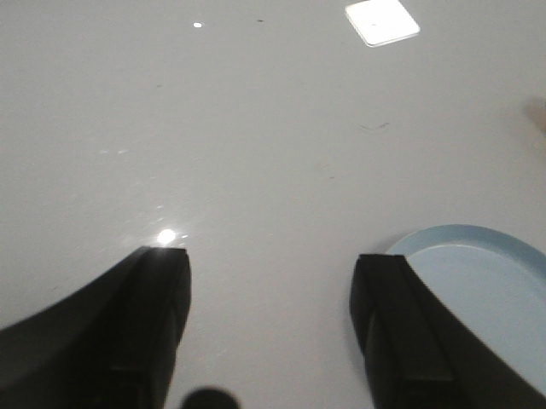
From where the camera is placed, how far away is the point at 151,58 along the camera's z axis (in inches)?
20.74

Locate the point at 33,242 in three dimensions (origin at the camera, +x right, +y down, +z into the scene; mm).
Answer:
(-226, 54, 397)

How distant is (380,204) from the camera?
407 mm

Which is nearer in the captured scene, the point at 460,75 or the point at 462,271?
the point at 462,271

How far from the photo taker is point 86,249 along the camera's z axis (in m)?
0.39

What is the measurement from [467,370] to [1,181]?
482mm

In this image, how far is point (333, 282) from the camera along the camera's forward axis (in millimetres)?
367

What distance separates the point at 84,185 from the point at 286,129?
0.22 metres

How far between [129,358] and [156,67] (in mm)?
492

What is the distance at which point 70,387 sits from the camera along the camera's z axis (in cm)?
6.7

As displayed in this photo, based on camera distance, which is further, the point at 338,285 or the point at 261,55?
the point at 261,55

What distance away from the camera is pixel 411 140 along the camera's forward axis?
1.467ft

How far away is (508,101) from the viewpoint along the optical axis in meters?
0.47

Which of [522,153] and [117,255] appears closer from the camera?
[117,255]

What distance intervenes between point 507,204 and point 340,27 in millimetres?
299

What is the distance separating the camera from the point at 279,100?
0.48 m

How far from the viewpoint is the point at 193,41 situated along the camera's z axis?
1.777 feet

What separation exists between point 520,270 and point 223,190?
28.0cm

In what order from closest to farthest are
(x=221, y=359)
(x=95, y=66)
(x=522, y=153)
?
(x=221, y=359) < (x=522, y=153) < (x=95, y=66)

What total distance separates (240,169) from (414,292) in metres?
0.35

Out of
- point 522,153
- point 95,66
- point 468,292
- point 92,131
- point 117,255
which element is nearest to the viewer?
point 468,292

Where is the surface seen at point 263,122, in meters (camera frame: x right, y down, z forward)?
(-0.012, -0.071, 0.467)

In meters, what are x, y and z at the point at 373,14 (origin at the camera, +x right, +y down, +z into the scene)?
(0.132, -0.227, 0.559)
